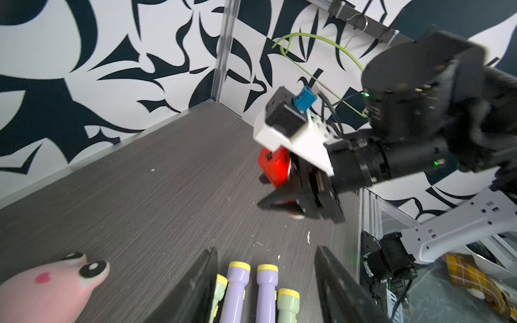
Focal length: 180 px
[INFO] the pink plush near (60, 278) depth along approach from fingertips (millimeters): 86
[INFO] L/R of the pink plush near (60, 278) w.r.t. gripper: left
